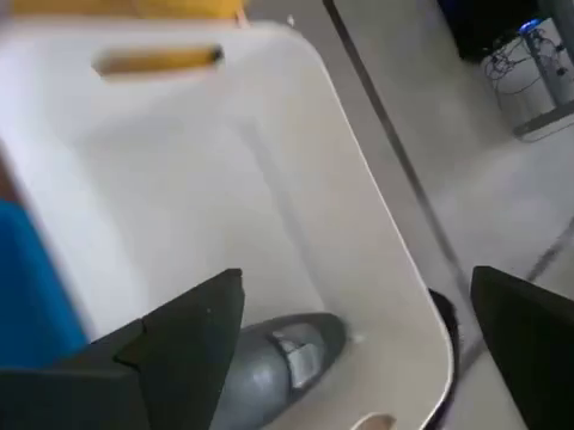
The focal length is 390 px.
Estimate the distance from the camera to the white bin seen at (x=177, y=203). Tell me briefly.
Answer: 22.1 centimetres from the camera.
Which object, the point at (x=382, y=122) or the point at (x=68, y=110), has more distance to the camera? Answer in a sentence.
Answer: The point at (x=382, y=122), it's more distant.
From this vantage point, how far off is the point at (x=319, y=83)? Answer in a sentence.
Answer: That's 19.3 centimetres.
